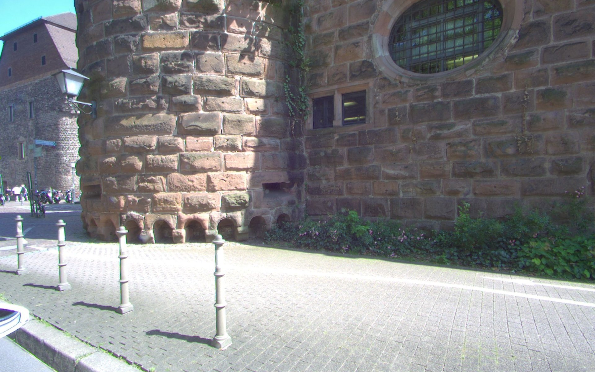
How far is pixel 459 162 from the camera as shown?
626cm

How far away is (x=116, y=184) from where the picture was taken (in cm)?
691

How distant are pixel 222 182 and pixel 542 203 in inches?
250

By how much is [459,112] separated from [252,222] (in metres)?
5.17

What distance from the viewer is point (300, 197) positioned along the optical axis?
7.98 m

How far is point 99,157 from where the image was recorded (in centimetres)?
724

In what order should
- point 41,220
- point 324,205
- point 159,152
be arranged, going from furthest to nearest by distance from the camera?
point 41,220 → point 324,205 → point 159,152

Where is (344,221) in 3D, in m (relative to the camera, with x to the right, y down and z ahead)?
(1.11, 0.68, 7.24)

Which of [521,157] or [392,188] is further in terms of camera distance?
[392,188]

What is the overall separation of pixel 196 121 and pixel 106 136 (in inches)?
88.1

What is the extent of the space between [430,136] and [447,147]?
15.6 inches

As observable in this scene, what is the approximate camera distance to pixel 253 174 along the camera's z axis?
7.15m

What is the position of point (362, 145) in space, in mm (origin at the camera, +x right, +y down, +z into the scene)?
(1543, -1067, 7290)

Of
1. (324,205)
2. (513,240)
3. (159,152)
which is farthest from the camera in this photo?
(324,205)

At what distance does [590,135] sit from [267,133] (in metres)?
6.14

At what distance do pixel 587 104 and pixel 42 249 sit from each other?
1085 centimetres

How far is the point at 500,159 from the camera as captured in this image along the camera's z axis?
589cm

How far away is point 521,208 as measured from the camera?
563 centimetres

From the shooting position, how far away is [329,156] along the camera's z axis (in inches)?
303

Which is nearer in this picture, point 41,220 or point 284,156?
point 284,156

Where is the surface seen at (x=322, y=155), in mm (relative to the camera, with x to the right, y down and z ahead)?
(635, -889, 7810)

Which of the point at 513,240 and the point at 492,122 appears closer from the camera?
the point at 513,240

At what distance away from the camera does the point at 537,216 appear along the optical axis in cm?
495
